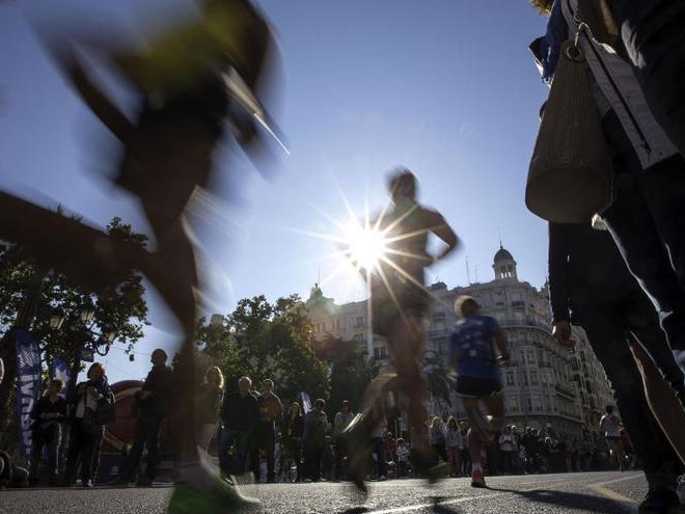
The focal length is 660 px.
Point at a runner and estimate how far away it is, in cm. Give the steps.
Pixel: (399, 321)
Edges: (364, 489), (414, 174)
Size in pixels = √((414 - 364)² + (489 - 174)²) = 319 px
Actual size ≈ 186.8 cm
Distance from the camera = focal length · actual size / size in pixels = 660 · 186.8 / 319 = 386.5 cm
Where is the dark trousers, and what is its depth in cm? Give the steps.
Pixel: (629, 379)
Edges: (617, 300), (664, 483)
Size in pixels = √((664 - 617)² + (483 - 300)²) = 189 px
Actual size ≈ 85.7 cm
Distance from the camera = focal length · actual size / size in pixels = 660 · 85.7 / 189 = 299.3 cm
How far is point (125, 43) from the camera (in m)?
1.79
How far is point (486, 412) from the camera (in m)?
5.29
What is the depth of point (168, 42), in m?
1.83
